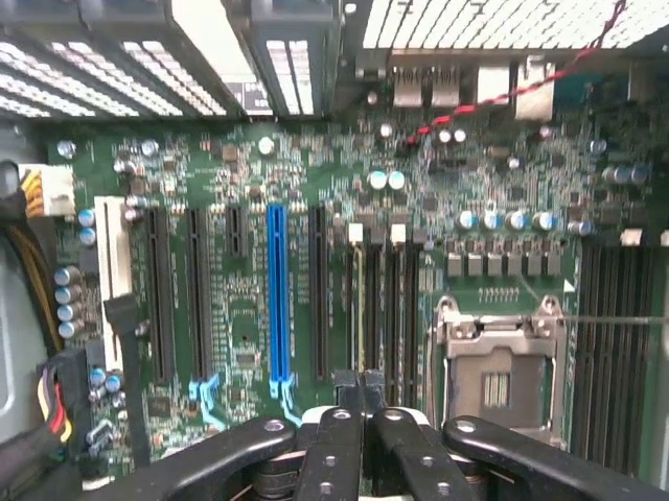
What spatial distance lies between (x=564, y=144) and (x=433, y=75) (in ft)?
0.27

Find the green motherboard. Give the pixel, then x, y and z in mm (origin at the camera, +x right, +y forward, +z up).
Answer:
[240,188], at (-48, 212, 35)

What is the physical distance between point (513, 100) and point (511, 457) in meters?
0.15

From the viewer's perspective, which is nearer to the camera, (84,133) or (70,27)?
(70,27)

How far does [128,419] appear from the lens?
0.705 ft

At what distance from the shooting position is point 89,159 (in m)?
0.21

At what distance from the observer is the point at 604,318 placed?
22.1 centimetres

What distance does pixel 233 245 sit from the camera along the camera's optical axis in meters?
0.21

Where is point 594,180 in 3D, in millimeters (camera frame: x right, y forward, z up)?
(138, 215, 40)

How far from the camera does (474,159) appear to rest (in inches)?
8.38

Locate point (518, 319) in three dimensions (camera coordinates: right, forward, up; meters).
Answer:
(0.099, 0.218, -0.034)

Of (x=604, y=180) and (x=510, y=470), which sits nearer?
(x=510, y=470)

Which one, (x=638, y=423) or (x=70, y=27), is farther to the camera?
(x=638, y=423)

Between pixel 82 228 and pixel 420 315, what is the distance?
18.3 centimetres

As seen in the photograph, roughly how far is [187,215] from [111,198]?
0.04m

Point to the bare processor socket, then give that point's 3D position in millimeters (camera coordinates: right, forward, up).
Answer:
[493, 376], at (87, 222, -66)

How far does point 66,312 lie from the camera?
8.21 inches

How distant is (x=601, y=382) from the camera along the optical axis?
22.3 cm

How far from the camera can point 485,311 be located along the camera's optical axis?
0.725ft
